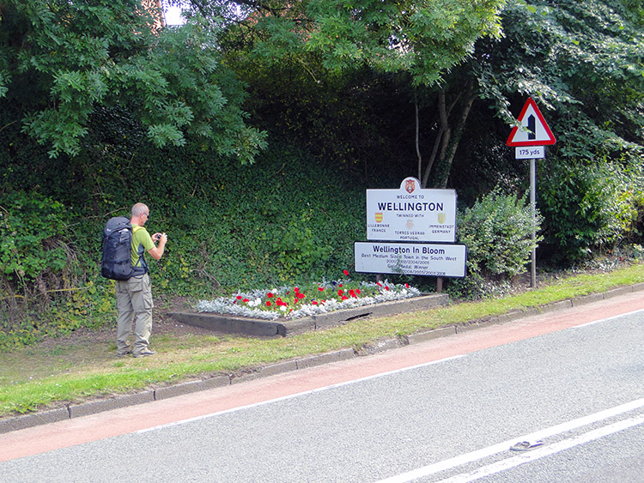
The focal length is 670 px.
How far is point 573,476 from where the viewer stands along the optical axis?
4.34 meters

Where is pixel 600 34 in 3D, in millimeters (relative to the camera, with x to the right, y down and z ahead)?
(6010, -4464, 14414)

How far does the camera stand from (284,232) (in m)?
13.3

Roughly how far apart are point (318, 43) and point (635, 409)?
6612mm

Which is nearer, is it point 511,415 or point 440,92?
point 511,415

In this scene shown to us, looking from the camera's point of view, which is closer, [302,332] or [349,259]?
[302,332]

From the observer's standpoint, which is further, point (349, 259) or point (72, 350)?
point (349, 259)

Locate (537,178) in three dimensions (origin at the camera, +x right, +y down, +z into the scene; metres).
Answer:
(4.98, -1.45, 15.48)

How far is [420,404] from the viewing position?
19.9ft

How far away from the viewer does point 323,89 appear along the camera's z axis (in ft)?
47.0

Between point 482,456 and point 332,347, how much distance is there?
144 inches

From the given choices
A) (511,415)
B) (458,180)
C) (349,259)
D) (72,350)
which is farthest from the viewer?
(458,180)

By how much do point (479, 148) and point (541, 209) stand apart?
132 inches

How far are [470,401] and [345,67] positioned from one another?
20.2 feet

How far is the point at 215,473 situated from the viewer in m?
4.69

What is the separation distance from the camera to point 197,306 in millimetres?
10492

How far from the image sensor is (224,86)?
10523 millimetres

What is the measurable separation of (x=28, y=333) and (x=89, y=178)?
111 inches

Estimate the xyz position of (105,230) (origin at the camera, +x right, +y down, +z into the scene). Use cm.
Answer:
(-272, -14, 840)

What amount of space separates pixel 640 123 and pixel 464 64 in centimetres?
570

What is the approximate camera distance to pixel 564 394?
6109 millimetres

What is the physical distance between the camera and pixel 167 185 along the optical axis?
12.1m

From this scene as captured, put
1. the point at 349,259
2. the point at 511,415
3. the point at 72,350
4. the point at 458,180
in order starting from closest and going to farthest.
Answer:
1. the point at 511,415
2. the point at 72,350
3. the point at 349,259
4. the point at 458,180
